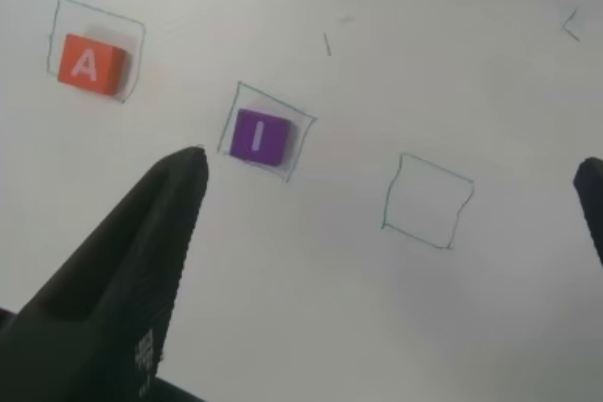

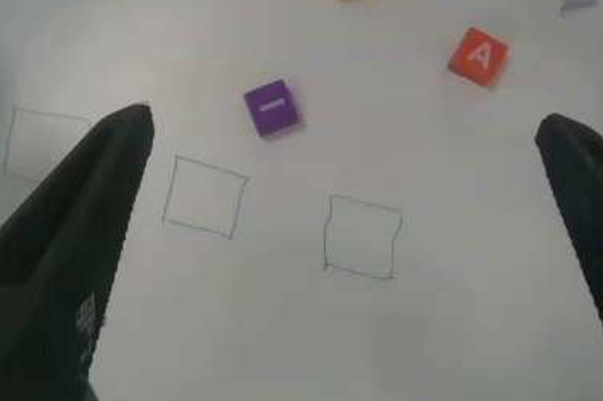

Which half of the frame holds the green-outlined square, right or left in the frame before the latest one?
right
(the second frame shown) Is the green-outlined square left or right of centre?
left
